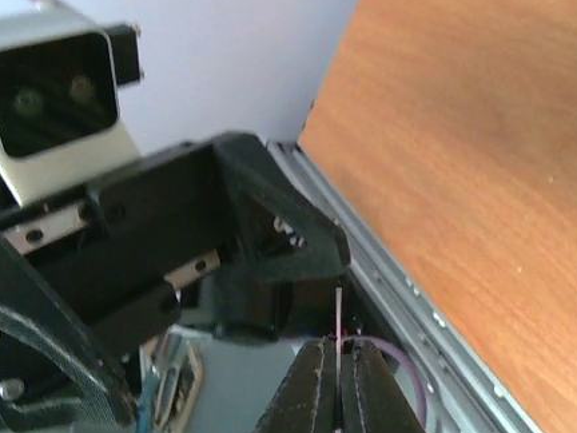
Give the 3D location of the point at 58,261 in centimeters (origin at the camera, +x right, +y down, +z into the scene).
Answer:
(-8.5, 1.6, 20.4)

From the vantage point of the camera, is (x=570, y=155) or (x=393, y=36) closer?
(x=570, y=155)

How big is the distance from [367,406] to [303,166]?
23.19 inches

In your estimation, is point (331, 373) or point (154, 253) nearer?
point (331, 373)

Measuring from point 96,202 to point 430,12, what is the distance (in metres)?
0.378

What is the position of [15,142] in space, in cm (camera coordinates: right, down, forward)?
(-9.4, -2.6, 18.8)

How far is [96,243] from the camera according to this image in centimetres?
21.1

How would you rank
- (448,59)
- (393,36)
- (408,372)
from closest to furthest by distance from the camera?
(408,372)
(448,59)
(393,36)

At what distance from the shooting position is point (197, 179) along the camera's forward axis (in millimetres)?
223

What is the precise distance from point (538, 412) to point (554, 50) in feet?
0.757

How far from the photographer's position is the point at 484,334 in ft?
1.142

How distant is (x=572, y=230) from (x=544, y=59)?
0.122 meters

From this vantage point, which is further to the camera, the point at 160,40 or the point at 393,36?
the point at 160,40

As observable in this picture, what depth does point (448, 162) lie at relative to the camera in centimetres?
40.8

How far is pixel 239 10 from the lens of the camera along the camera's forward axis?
2.100 ft

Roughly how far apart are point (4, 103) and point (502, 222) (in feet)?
0.975

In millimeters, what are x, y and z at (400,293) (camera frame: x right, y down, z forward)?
(93, 64, 436)

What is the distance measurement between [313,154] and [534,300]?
1.161 feet

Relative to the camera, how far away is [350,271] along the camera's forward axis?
0.488 metres

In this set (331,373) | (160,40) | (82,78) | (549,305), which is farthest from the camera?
(160,40)

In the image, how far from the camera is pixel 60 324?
14.8cm

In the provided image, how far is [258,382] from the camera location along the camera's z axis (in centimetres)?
62.1

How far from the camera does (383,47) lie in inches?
20.63
